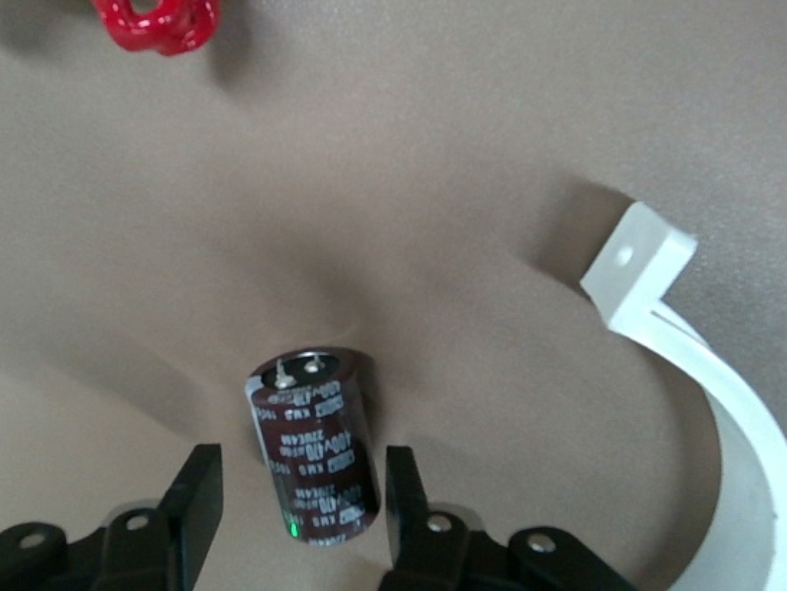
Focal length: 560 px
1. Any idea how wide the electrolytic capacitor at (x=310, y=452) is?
Approximately 2.9 cm
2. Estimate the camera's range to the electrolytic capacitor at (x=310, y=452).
Approximately 14.2 cm
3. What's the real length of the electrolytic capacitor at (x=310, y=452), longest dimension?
Approximately 5.3 cm
